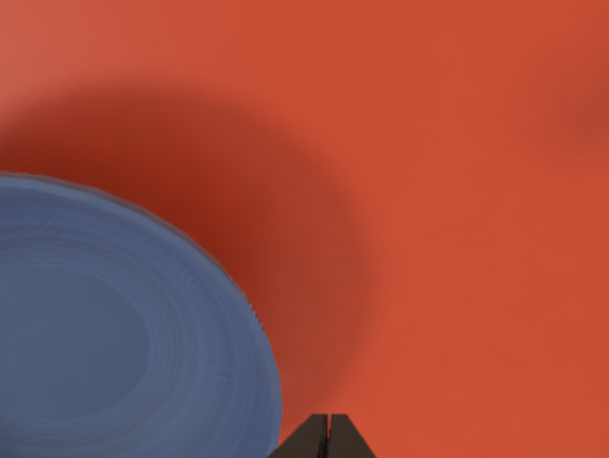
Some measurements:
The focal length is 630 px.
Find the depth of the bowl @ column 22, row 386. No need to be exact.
roughly 29 cm
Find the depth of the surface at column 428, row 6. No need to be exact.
roughly 24 cm
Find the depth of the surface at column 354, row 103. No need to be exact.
roughly 25 cm
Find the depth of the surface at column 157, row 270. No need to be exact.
roughly 26 cm
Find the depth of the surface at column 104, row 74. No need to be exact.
roughly 24 cm
